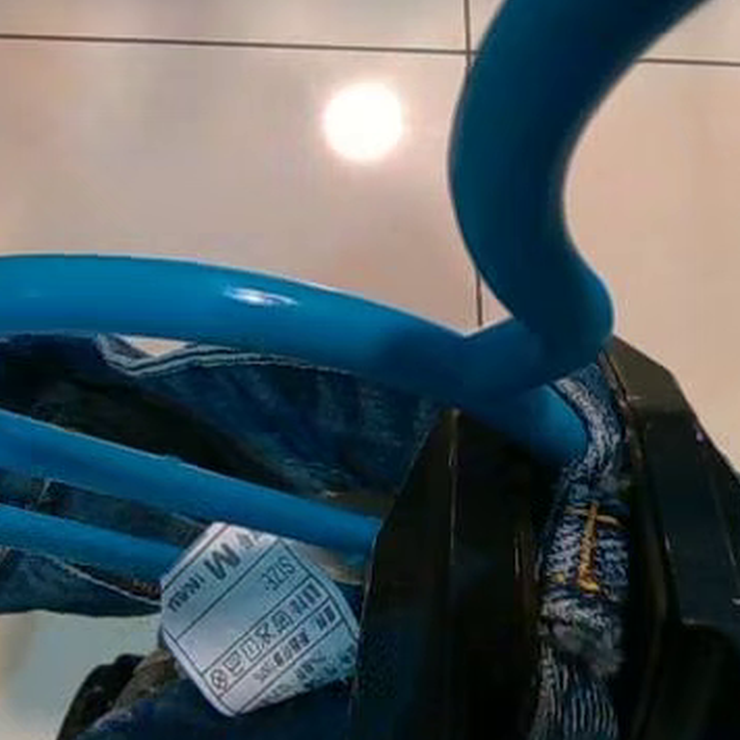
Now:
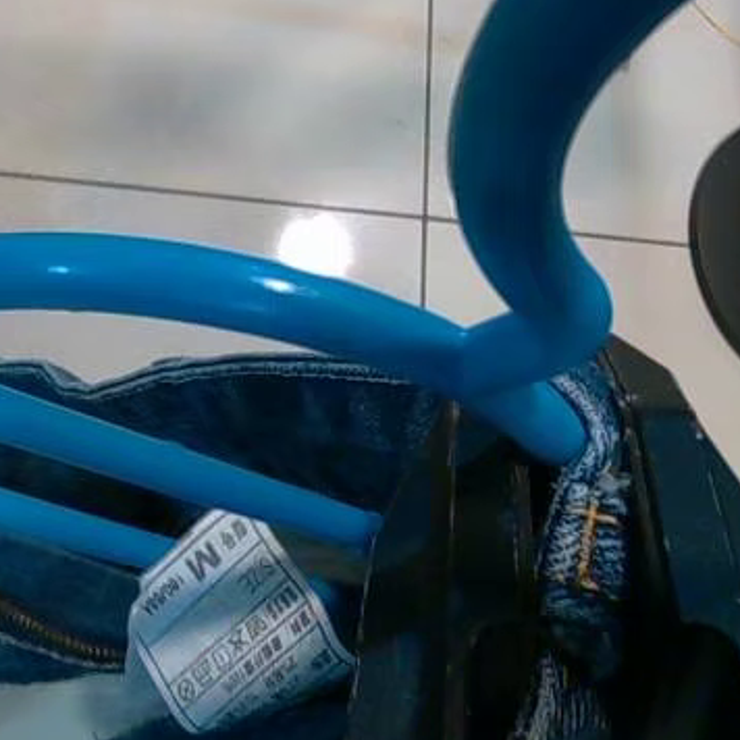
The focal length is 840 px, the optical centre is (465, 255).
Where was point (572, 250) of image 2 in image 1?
on the gripper
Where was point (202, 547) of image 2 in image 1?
moved
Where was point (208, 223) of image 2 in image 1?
[244, 74]
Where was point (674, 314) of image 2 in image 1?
out of view
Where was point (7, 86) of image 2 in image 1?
out of view
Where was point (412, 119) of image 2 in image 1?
out of view
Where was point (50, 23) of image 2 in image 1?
out of view
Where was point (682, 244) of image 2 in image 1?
out of view
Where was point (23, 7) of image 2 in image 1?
out of view
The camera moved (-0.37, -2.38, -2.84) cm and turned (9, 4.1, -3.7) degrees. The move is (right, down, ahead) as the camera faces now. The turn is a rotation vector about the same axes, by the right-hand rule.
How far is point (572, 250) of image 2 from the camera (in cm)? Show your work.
Match in image 1: it moves with the camera, so can't triangulate
Depth by eye ≈ 6.1 cm
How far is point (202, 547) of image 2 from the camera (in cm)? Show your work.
Match in image 1: it moved, so can't triangulate
Depth by eye ≈ 13.6 cm
